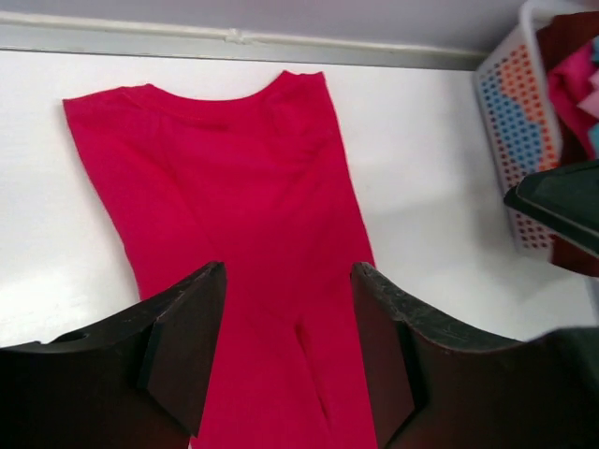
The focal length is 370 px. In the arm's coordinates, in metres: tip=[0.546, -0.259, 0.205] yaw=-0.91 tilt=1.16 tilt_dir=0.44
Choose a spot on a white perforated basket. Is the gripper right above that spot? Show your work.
White perforated basket: at (510, 122)
Going straight down, the gripper lands at: (203, 292)
Offset right in the picture: about 0.366 m
Offset up in the picture: about 0.217 m
Picture right, in the arm's axes = (cos(yaw), sin(yaw)) = (cos(-0.91), sin(-0.91)) = (0.614, -0.790)
Picture up, in the arm's axes = (-sin(yaw), cos(yaw)) = (0.790, 0.614)
Move = offset right * picture right + offset up * picture up = 0.366 * (0.614, -0.790) + 0.217 * (0.790, 0.614) = (0.396, -0.156) m
Target = tip + move = (0.546, -0.259) + (0.396, -0.156) = (0.942, -0.415) m
Length of the move = sqrt(0.396^2 + (-0.156)^2) = 0.426 m
Lined up (within 0.02 m)? 0.426 >= 0.02, so no
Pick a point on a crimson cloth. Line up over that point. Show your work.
Crimson cloth: at (215, 159)
Going straight down, the gripper lands at: (203, 292)
Offset right in the picture: about 0.004 m
Offset up in the picture: about 0.115 m
Picture right, in the arm's axes = (cos(yaw), sin(yaw)) = (cos(-0.91), sin(-0.91)) = (0.614, -0.790)
Picture up, in the arm's axes = (-sin(yaw), cos(yaw)) = (0.790, 0.614)
Move = offset right * picture right + offset up * picture up = 0.004 * (0.614, -0.790) + 0.115 * (0.790, 0.614) = (0.093, 0.067) m
Target = tip + move = (0.546, -0.259) + (0.093, 0.067) = (0.639, -0.192) m
Length of the move = sqrt(0.093^2 + 0.067^2) = 0.115 m
Lined up already (within 0.02 m)? 0.115 >= 0.02, so no
